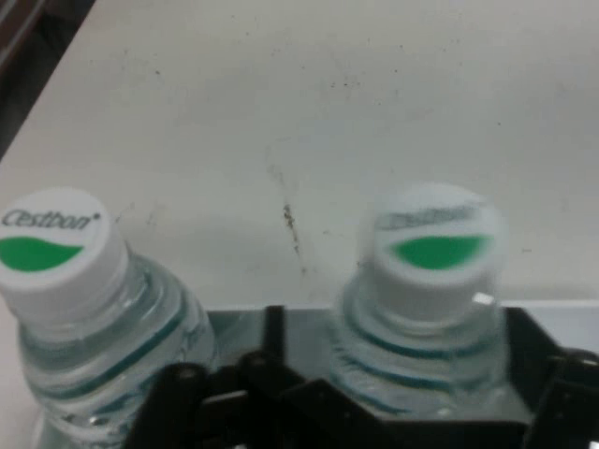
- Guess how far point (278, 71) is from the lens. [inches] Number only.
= 18.2
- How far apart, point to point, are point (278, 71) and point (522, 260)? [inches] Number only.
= 9.5
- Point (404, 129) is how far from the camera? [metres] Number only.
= 0.418
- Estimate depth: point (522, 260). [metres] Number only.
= 0.348
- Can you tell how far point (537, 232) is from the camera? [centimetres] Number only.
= 35.9
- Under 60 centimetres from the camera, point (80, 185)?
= yes
